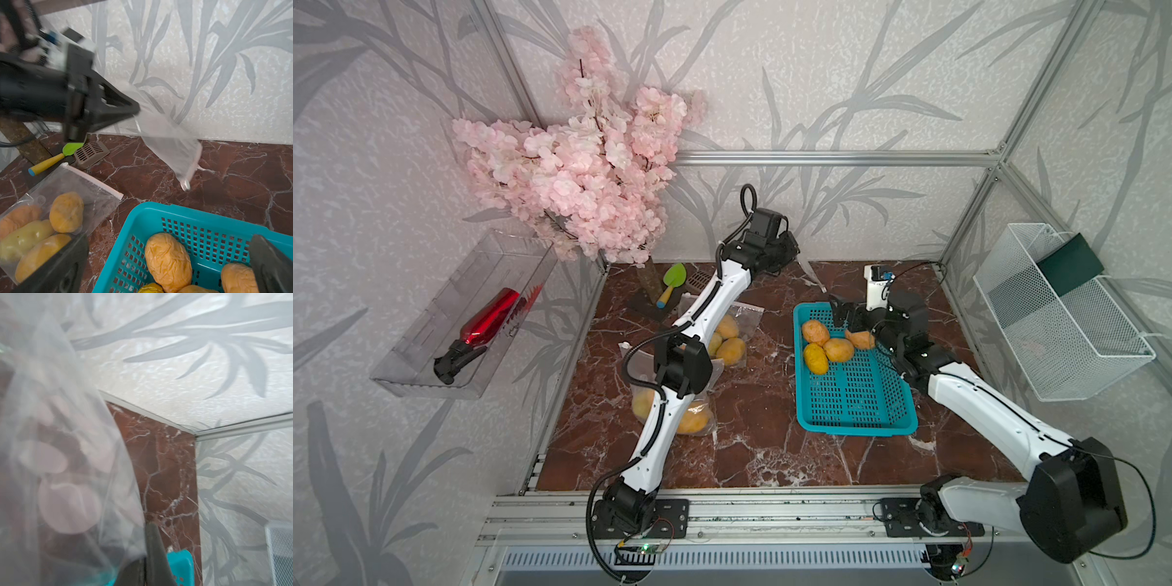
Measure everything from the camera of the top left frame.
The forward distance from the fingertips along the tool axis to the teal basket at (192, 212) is 124 mm.
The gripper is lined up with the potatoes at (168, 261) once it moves 0 mm to the left and 163 mm down.
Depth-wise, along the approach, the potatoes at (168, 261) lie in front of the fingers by 87 mm.
